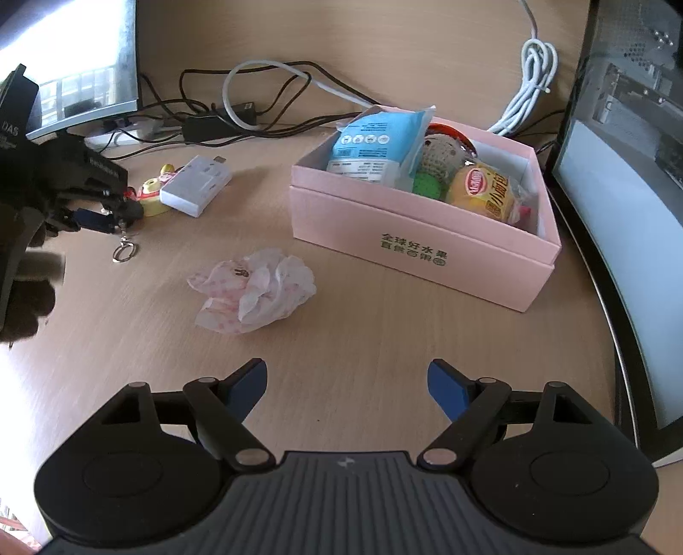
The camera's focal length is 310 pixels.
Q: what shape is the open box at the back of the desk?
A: It's rectangular.
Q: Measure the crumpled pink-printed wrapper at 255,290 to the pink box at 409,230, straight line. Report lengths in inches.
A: 4 inches
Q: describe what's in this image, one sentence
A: A black gripper with blue-lined fingertips faces a wood-look desk holding a crumpled tissue-like wrapper, a pink box of packaged items, a small white device on a keychain, loose cables and screens at the sides.
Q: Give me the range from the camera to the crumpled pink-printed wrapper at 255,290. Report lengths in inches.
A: 8 inches
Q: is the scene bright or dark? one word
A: Bright
